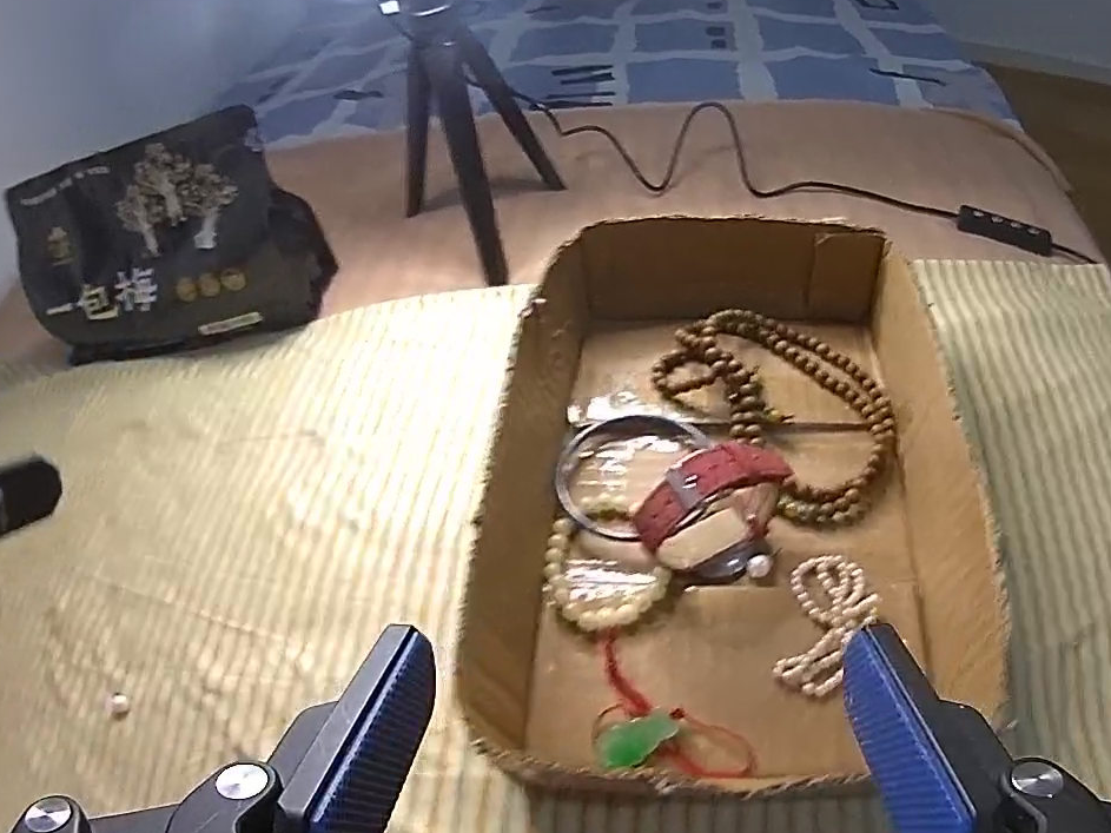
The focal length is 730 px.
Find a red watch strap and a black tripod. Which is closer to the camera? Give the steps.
Red watch strap: pixel (709, 473), depth ≈ 25.9 cm
Black tripod: pixel (448, 47), depth ≈ 37.5 cm
Compare the depths: 25.9 < 37.5
Closer to the camera: red watch strap
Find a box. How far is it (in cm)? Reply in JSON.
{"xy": [604, 312], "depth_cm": 39.1}
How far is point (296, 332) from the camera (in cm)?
42.6
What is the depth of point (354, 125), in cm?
64.2
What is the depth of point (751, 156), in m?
0.52
